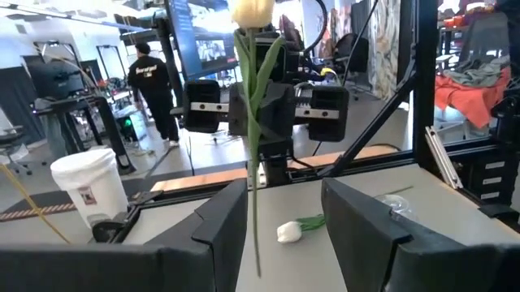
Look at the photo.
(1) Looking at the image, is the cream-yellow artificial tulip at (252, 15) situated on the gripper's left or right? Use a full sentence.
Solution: With the gripper as reference, the cream-yellow artificial tulip at (252, 15) sits to the left.
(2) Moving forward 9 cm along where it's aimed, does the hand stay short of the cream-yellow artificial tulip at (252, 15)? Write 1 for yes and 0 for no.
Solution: 1
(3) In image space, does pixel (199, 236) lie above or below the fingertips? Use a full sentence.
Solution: In the picture, pixel (199, 236) is below the fingertips.
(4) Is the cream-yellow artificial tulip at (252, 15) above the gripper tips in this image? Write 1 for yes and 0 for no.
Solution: 1.
